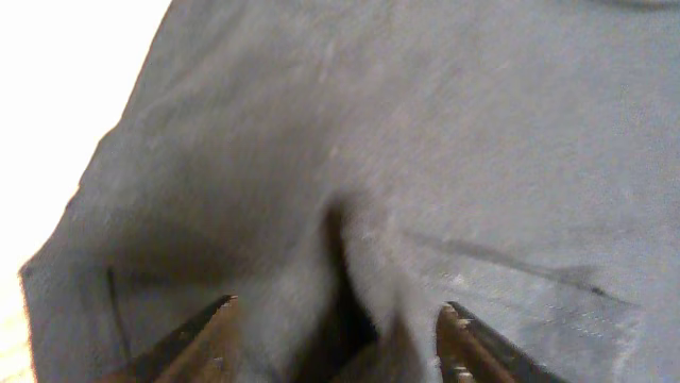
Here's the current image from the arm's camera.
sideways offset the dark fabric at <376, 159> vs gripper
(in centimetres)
right 1.6cm
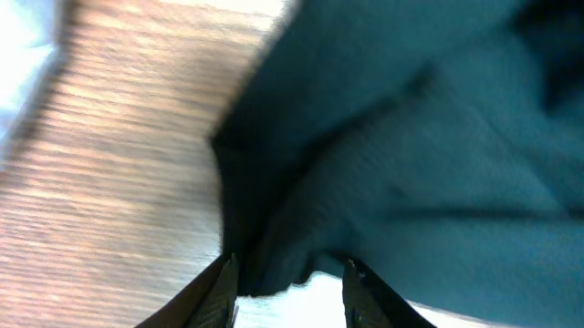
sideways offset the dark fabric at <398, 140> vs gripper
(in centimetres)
right 4.1cm
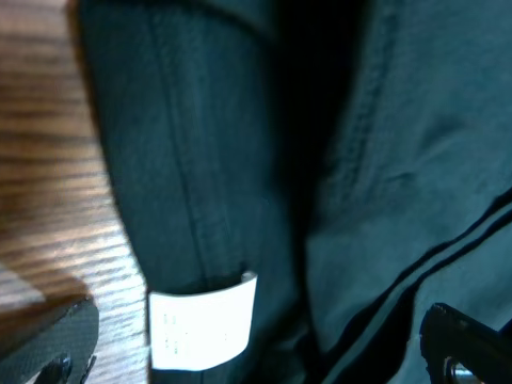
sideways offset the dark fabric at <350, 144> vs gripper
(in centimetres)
right 2.6cm
